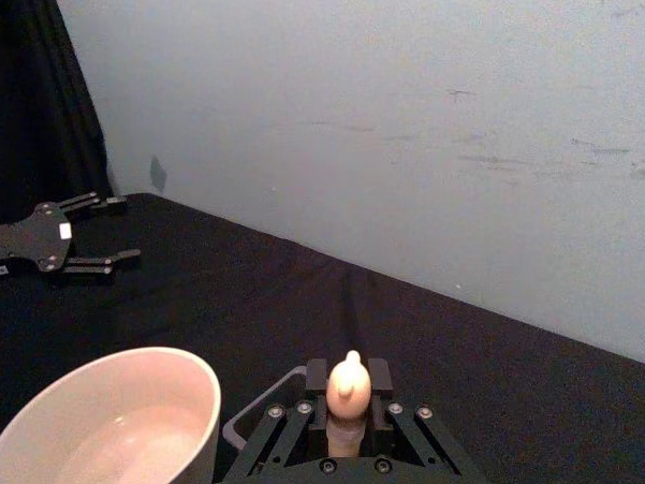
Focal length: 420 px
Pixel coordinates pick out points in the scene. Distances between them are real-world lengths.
| distance between the point at <114, 245> and the point at <52, 102> | 41 cm |
| the point at <180, 239> to the point at <527, 362> dist | 51 cm |
| the point at <114, 245> depth (from camera) | 66 cm |
| the point at <52, 102> compared to the point at <180, 239>, nearer | the point at <180, 239> |
| farther of the point at <296, 182> and the point at <159, 410> | the point at <296, 182> |
| range to the point at <527, 362> | 37 cm |
| the point at <261, 275> distance from lens | 54 cm |
